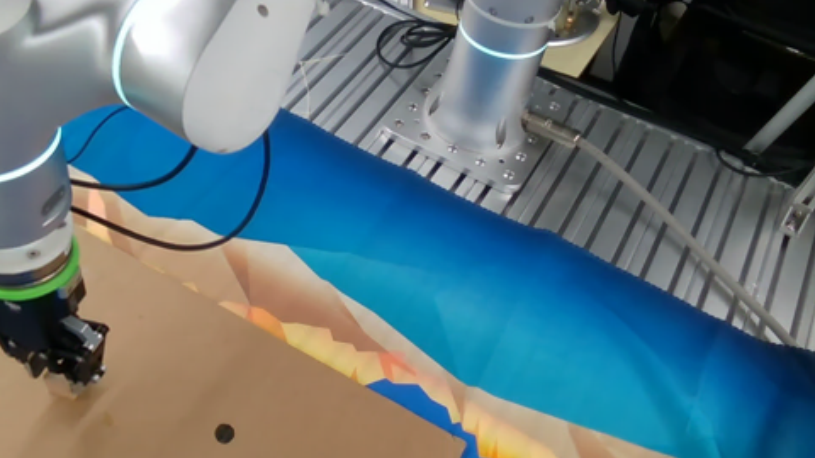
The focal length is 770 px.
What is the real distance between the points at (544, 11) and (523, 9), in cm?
2.8
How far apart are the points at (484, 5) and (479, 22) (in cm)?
2.6
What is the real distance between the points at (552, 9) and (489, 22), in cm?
7.9
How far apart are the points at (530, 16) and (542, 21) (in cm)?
2.2
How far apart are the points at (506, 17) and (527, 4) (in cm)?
3.1
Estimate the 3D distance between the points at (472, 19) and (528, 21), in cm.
7.6
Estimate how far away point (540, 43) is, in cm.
101.5
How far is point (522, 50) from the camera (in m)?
1.01
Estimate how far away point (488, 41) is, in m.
1.01
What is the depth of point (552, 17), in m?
0.99
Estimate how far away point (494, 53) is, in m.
1.02
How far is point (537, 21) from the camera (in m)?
0.98
